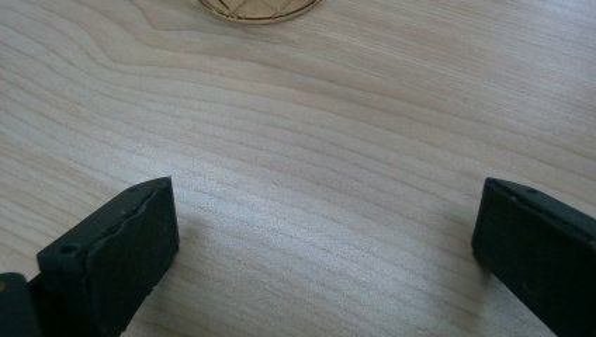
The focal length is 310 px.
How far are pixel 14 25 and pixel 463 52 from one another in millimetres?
205

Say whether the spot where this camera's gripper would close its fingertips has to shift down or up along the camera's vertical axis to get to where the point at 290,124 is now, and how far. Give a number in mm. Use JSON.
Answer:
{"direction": "up", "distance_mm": 23}

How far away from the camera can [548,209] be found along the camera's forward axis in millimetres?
63

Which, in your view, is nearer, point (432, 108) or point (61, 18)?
point (432, 108)

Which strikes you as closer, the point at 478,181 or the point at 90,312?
the point at 90,312

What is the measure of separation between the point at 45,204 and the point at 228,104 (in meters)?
0.071

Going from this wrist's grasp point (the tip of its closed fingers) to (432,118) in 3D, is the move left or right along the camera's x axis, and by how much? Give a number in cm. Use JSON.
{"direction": "right", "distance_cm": 4.3}

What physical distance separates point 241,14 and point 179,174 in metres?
0.083

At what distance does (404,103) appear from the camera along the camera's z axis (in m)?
0.120

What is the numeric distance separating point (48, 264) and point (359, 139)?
9.3 cm

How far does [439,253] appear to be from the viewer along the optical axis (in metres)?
0.094

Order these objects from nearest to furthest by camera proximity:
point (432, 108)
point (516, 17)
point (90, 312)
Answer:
point (90, 312) → point (432, 108) → point (516, 17)

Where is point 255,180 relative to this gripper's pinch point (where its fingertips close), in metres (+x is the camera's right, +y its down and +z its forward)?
(-0.023, -0.002, -0.007)

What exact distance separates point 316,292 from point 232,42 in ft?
0.359

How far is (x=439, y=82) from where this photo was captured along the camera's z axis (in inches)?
4.91

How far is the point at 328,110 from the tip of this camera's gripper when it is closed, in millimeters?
30

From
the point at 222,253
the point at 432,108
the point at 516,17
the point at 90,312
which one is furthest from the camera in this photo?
the point at 516,17

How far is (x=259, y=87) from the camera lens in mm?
124

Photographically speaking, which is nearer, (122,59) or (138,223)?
(138,223)

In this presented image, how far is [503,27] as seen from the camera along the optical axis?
0.459ft

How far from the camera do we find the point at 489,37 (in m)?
0.137

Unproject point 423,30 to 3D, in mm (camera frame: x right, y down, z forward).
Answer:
(58, -63, 139)

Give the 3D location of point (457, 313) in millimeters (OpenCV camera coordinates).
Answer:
(46, 42, 86)

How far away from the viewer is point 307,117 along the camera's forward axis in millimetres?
117

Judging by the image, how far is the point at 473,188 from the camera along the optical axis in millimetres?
103

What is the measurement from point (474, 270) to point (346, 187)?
0.046 metres

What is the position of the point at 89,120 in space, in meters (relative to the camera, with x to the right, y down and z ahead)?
(-0.081, -0.019, 0.118)
